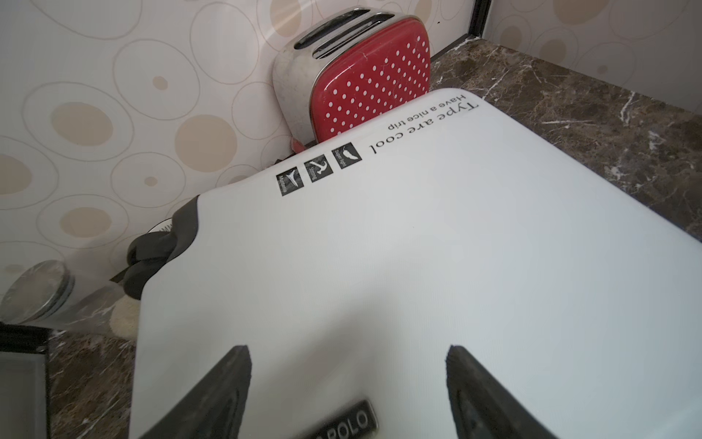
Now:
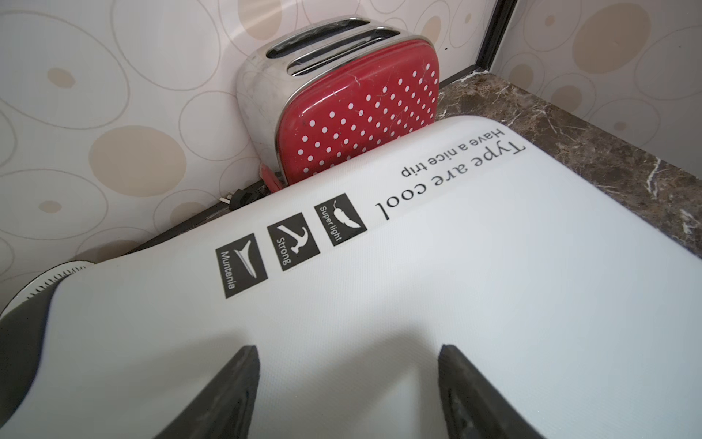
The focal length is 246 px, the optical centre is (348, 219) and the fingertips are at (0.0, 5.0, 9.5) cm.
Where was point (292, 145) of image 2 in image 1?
[321, 110]
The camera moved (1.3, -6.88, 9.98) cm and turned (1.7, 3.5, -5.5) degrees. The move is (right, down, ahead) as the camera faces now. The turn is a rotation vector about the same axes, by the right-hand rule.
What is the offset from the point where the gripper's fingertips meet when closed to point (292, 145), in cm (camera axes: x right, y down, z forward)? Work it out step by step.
Match in image 1: (321, 110)
Lens distortion: small, but non-square pixels can throw off triangulation
Estimated depth ≈ 26.2 cm
Right of the camera ≈ -6.0 cm
Down from the camera ≈ -7.4 cm
Offset = (right, down, depth) - fingertips = (-6.0, -7.4, 26.2) - (0.0, 5.0, 9.5) = (-6.0, -12.4, 16.7) cm
Would the fingertips close on that exact spot? no
